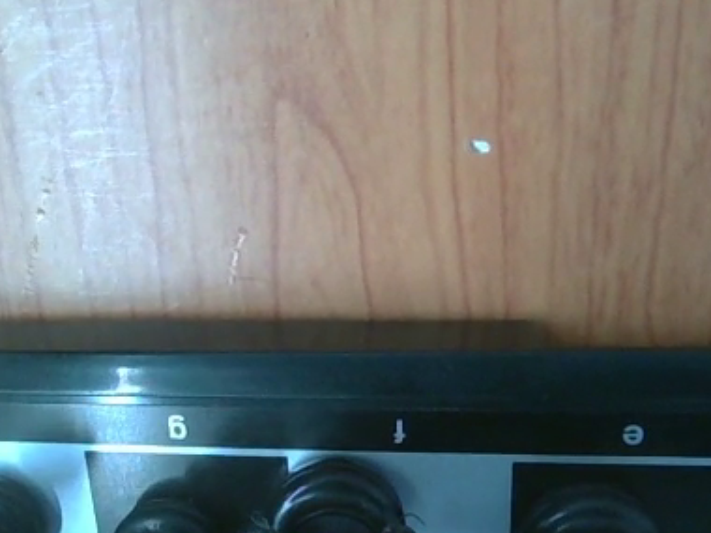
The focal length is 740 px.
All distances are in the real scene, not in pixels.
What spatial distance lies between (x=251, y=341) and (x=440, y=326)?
3.0 cm

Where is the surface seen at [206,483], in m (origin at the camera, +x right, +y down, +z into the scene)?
(-0.022, 0.032, 0.107)

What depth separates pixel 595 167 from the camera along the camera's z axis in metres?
0.107

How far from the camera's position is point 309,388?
4.01 inches

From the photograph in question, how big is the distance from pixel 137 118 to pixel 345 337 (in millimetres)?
46

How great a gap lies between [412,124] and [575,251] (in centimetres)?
3.0

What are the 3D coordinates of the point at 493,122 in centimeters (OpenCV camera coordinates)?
(2.0, -2.0, 10.7)

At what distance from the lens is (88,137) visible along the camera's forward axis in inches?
4.47

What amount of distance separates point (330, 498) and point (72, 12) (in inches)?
3.16

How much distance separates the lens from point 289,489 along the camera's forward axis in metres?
0.101

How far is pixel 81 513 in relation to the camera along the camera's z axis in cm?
11.1

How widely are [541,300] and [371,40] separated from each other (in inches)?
1.80

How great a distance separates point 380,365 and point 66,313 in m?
0.056

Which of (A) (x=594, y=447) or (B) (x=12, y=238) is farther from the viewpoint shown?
(B) (x=12, y=238)

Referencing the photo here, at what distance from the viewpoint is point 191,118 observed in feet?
0.365

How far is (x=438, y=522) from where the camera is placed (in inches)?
4.09

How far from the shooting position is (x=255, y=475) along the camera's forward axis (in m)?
0.105

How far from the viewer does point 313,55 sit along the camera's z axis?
107mm

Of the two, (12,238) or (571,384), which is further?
(12,238)

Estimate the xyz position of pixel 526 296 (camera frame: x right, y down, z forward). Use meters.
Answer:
(0.026, 0.005, 0.112)
